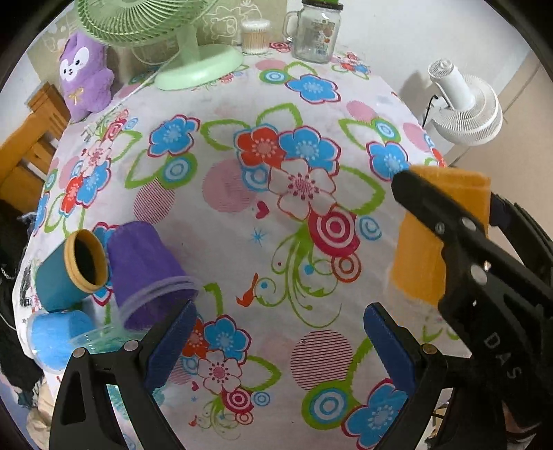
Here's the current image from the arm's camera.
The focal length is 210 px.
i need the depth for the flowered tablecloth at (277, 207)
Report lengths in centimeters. Approximately 20.8 cm.
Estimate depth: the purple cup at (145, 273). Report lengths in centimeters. 12.0 cm.
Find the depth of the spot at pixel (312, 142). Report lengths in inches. I'd say 9.3 in.
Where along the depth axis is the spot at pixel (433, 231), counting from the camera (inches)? Its depth is about 3.0 in.
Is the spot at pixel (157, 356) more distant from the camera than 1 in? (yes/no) Yes.
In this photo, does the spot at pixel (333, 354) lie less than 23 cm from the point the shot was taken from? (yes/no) Yes.
